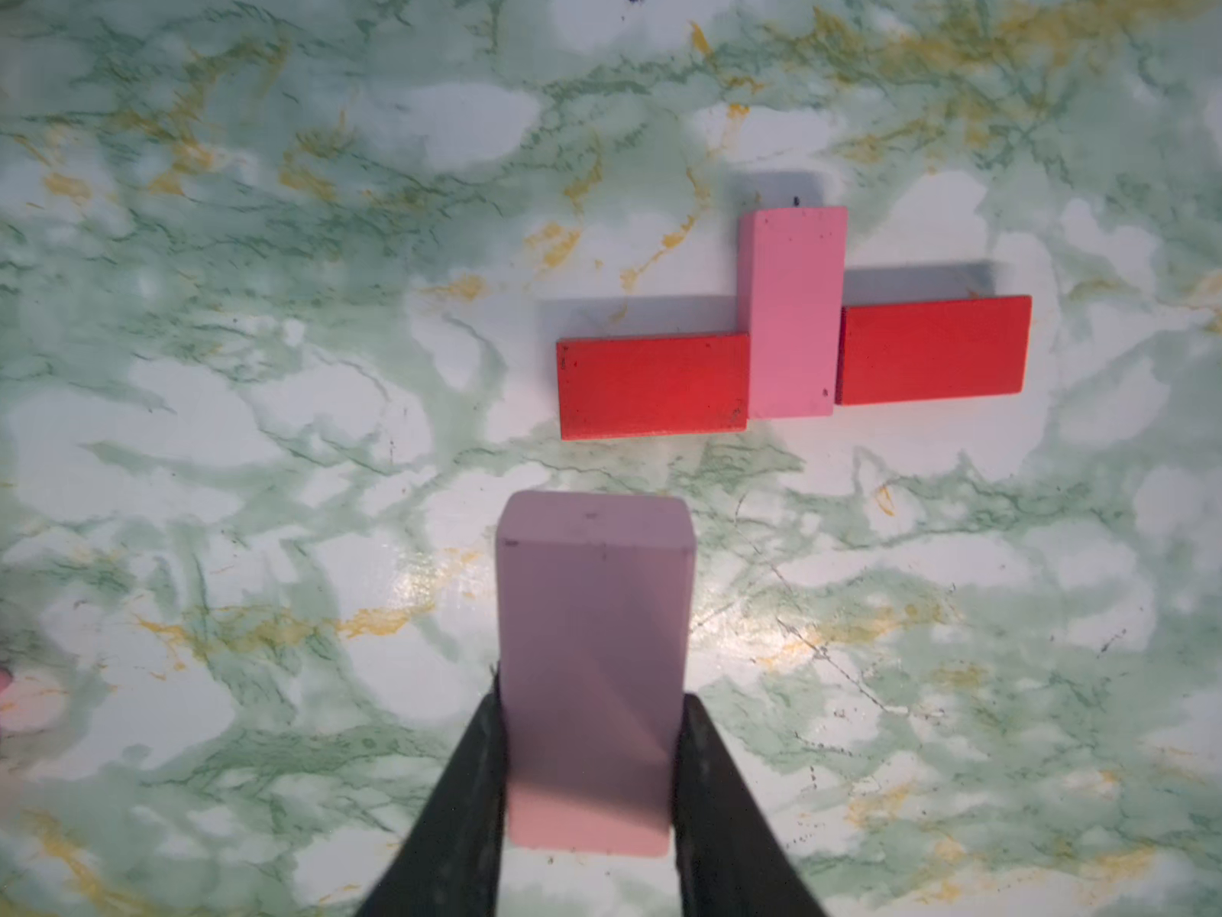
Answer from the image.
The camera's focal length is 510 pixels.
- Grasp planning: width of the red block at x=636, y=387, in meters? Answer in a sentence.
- The width across the red block at x=636, y=387 works out to 0.030 metres.
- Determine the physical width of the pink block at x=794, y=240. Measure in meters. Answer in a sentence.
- The pink block at x=794, y=240 is roughly 0.032 metres across.
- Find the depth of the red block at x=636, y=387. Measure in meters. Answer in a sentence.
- The camera is separated from the red block at x=636, y=387 by 0.167 metres.
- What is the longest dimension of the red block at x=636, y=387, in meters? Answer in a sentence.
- The longest measurement of the red block at x=636, y=387 is around 0.061 metres.
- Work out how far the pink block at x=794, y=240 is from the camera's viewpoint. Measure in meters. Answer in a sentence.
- The pink block at x=794, y=240 sits 0.157 metres from the camera.
